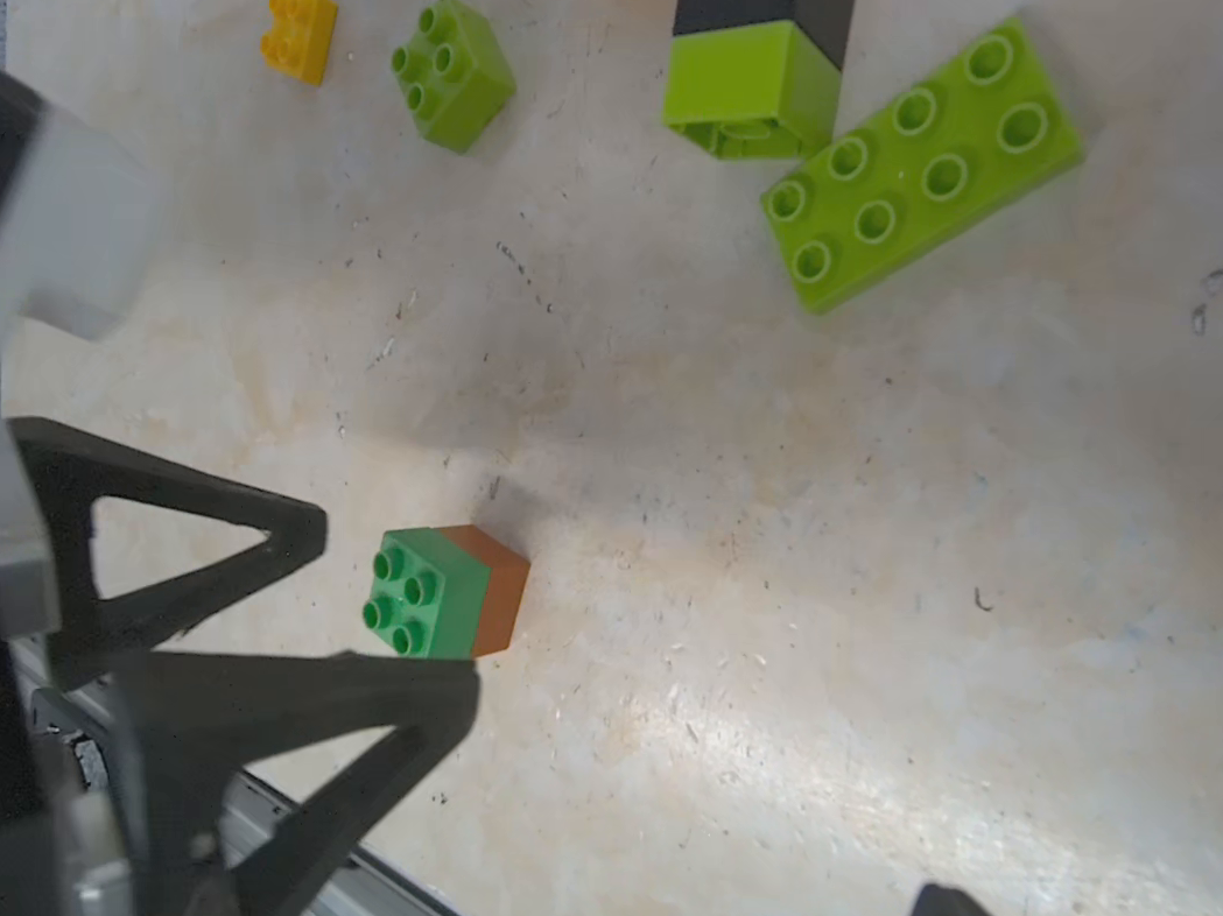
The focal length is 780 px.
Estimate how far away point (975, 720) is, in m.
0.178
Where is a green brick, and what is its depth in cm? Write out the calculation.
Pixel: (978, 134)
Endpoints: (880, 110), (954, 236)
Apparent size = sqrt((954 - 880)^2 + (236 - 110)^2) = 146 px
Physical size: about 3.2 cm
Depth = focal length * physical size / apparent size = 780 * 3.2 / 146 = 17.1 cm
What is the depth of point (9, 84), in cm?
10.9
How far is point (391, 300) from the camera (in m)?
0.306
